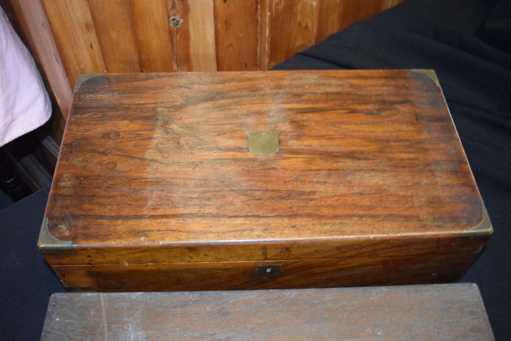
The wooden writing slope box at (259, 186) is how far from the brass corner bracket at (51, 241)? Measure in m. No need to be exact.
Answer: approx 0.22 m
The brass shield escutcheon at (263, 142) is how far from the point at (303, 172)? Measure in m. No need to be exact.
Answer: approx 0.06 m
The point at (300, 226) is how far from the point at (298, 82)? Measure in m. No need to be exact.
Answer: approx 0.21 m
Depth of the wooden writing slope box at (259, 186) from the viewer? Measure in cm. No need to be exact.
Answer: The depth is 71 cm.
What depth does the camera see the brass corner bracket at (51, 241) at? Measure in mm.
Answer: That's 656 mm.
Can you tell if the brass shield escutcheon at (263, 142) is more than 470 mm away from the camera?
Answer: Yes.
